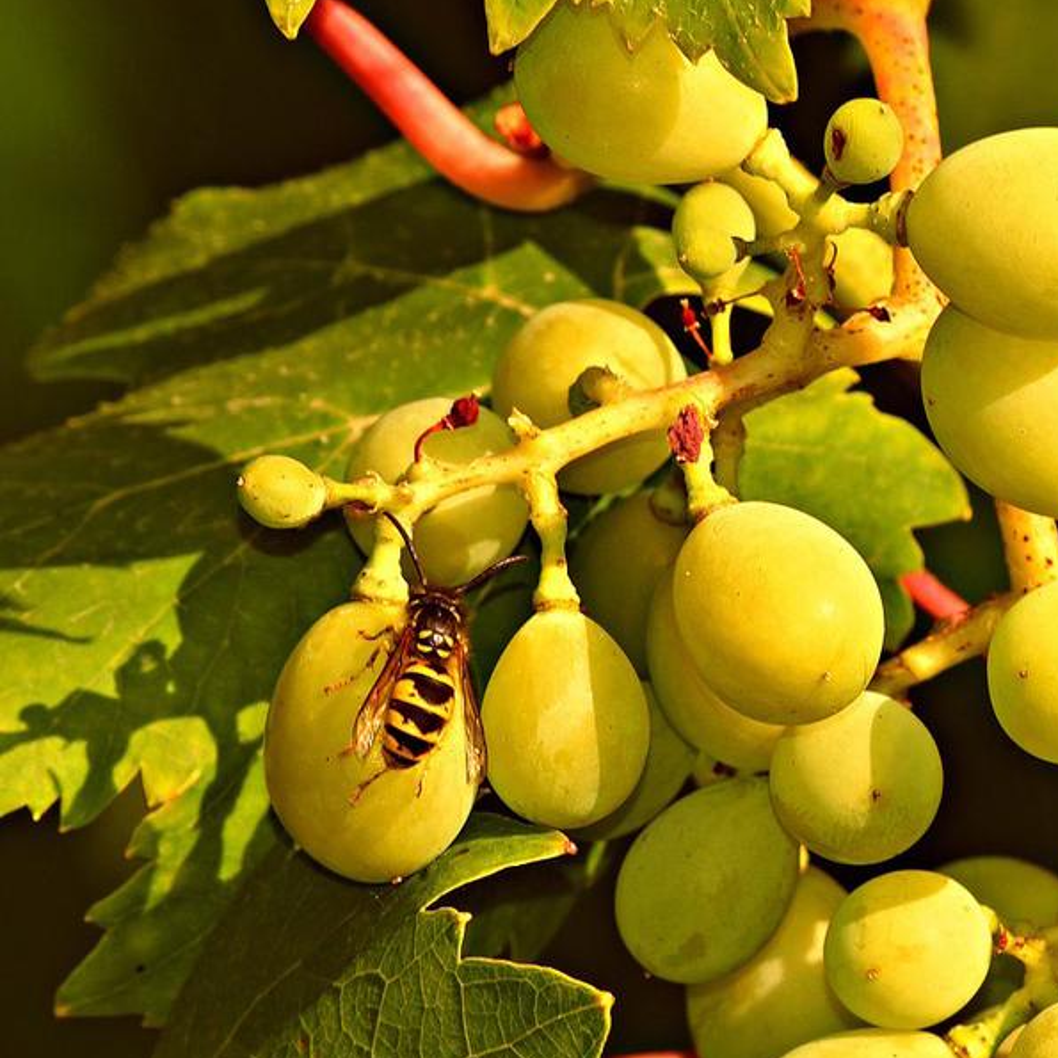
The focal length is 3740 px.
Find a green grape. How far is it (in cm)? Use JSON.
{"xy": [345, 779], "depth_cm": 26.3}
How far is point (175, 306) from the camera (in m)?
0.347
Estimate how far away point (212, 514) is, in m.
0.311
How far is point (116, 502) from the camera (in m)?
0.312
